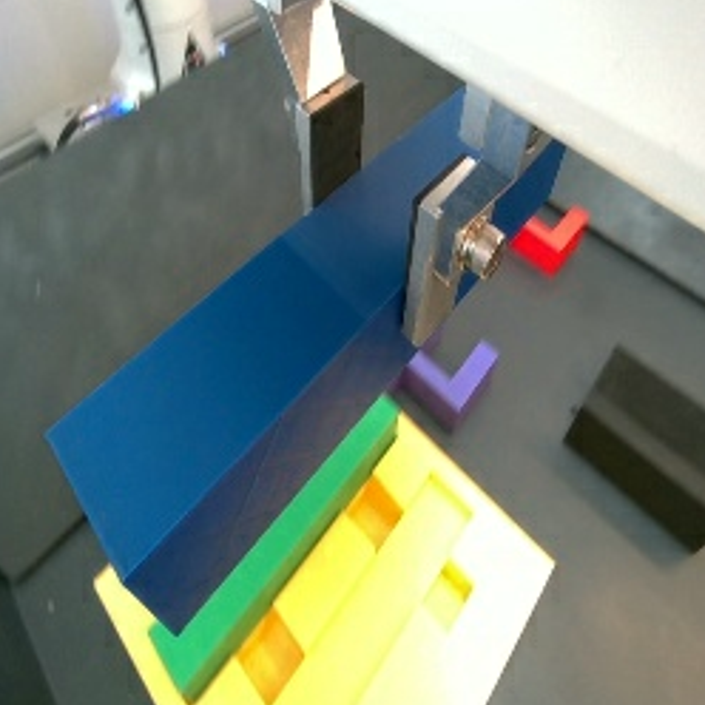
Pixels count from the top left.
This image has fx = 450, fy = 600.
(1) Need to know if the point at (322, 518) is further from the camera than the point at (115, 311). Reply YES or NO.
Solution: NO
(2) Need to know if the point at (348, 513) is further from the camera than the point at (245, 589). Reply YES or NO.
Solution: YES
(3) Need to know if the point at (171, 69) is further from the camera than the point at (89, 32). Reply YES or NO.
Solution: NO
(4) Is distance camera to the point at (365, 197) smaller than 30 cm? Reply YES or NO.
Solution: YES
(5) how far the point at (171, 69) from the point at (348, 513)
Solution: As the crow flies, the point at (171, 69) to the point at (348, 513) is 45.3 cm.
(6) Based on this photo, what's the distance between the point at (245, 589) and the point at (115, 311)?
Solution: The direct distance between the point at (245, 589) and the point at (115, 311) works out to 23.0 cm.
